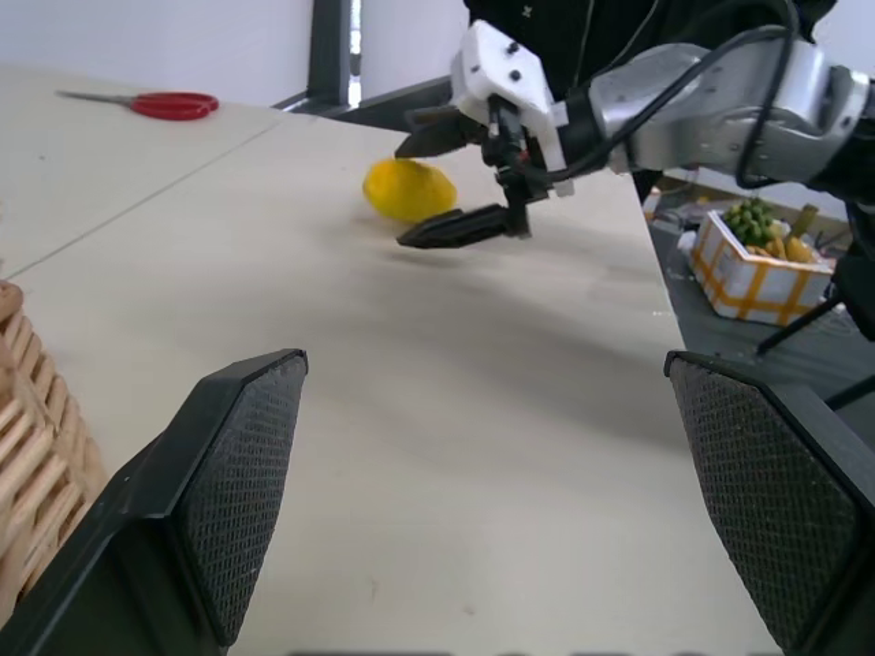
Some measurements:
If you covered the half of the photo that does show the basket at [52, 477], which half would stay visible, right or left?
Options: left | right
right
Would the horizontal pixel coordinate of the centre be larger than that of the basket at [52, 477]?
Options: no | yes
yes
